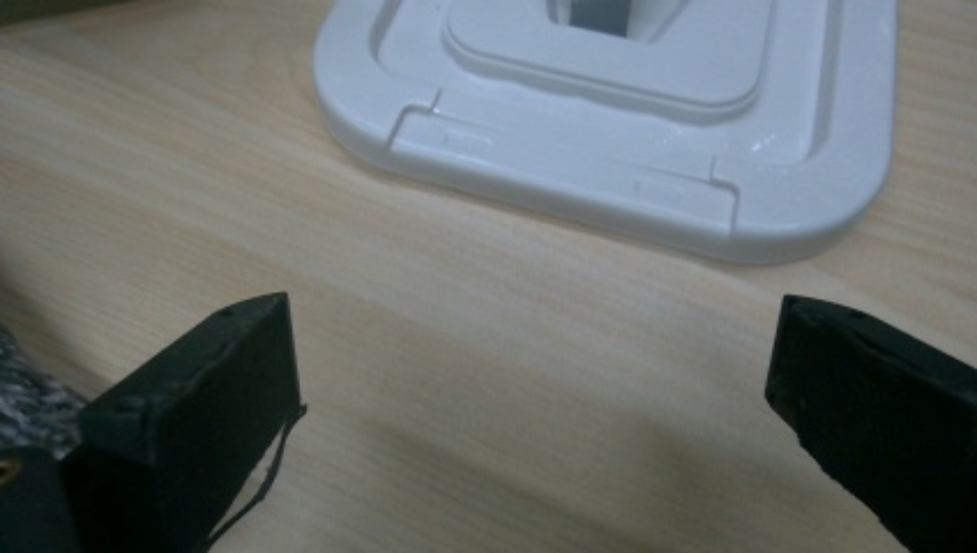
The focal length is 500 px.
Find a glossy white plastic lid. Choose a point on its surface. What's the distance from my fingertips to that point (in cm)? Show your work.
Where the fingertips would meet: pixel (527, 305), depth ≈ 11.2 cm
Glossy white plastic lid: pixel (690, 132), depth ≈ 14.5 cm
Ahead = object depth - fingertip depth = 14.5 - 11.2 = 3.3 cm
Right of the fingertips ≈ 5.0 cm
Down from the fingertips ≈ -4.8 cm
Straight-line distance = √(ahead² + right² + down²) = √(3.3² + 5.0² + (-4.8)²) = 7.7 cm
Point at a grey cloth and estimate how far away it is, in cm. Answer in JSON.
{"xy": [42, 404], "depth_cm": 9.7}
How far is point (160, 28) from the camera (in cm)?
17.2
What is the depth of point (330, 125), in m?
0.148
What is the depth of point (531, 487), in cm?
11.2
